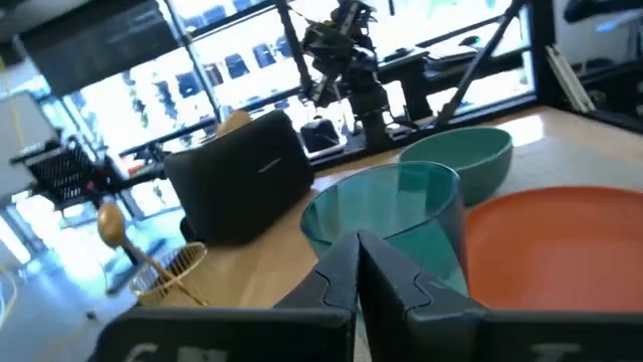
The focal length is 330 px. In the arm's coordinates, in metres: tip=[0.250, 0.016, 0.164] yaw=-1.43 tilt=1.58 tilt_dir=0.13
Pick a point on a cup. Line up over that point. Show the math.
Cup: pixel (387, 217)
Where the gripper would land: below the picture
Offset right in the picture ~ 0.017 m
Offset up in the picture ~ 0.080 m
Picture right, in the arm's axes = (cos(yaw), sin(yaw)) = (cos(-1.43), sin(-1.43)) = (0.140, -0.990)
Picture up, in the arm's axes = (-sin(yaw), cos(yaw)) = (0.990, 0.140)
Move = offset right * picture right + offset up * picture up = 0.017 * (0.140, -0.990) + 0.080 * (0.990, 0.140) = (0.082, -0.006) m
New position = tip + move = (0.250, 0.016) + (0.082, -0.006) = (0.332, 0.010) m
Distance to move = sqrt(0.082**2 + (-0.006)**2) = 0.082 m
Lined up before the move (within 0.02 m)? 0.082 >= 0.02, so no
